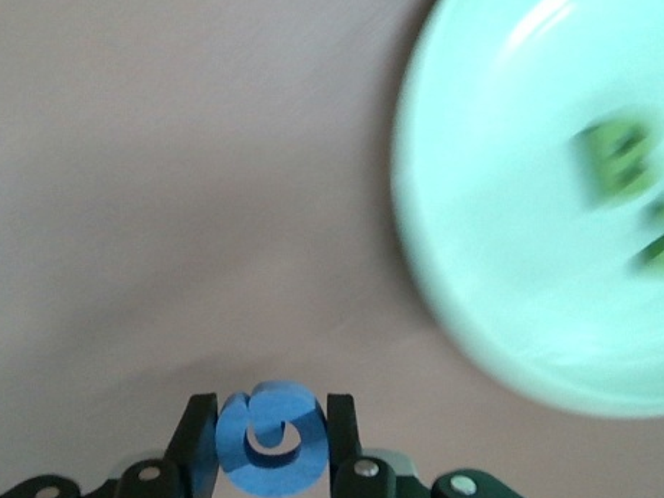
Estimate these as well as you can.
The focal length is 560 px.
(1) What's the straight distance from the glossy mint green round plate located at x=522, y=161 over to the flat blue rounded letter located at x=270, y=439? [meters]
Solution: Approx. 0.133 m
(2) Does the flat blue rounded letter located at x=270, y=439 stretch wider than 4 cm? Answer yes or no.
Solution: No
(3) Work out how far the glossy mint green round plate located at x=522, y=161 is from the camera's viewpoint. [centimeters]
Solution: Approx. 20.4 cm
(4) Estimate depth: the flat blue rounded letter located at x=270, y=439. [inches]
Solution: Approx. 5.5 in
